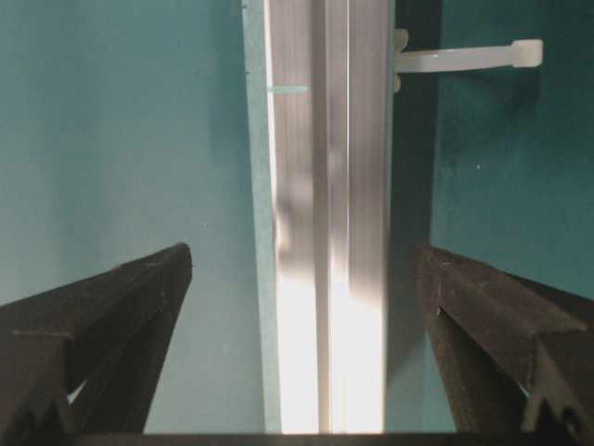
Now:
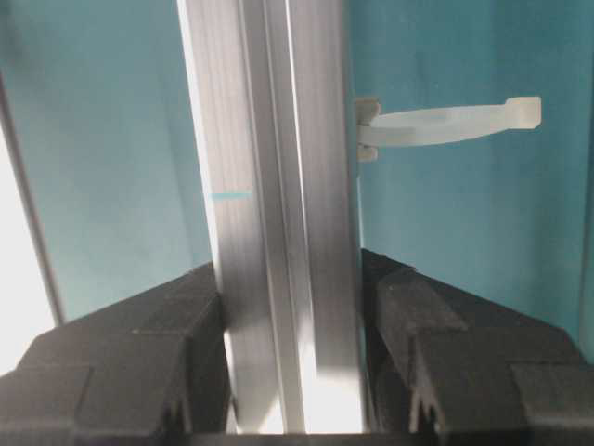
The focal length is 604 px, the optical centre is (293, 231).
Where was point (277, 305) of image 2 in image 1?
moved
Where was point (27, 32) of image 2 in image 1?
out of view
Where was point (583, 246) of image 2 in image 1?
out of view
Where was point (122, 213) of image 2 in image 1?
out of view
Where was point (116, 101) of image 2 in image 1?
out of view
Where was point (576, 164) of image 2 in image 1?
out of view
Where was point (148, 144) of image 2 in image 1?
out of view
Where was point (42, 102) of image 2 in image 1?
out of view
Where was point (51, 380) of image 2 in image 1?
out of view
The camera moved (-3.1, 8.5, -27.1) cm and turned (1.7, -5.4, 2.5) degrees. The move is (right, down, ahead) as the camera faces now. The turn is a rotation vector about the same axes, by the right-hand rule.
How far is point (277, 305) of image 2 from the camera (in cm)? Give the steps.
Match in image 1: it moved, so can't triangulate
Depth: about 11.7 cm
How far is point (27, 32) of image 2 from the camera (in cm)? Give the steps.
Match in image 1: out of view, so can't triangulate
Depth: about 46.7 cm
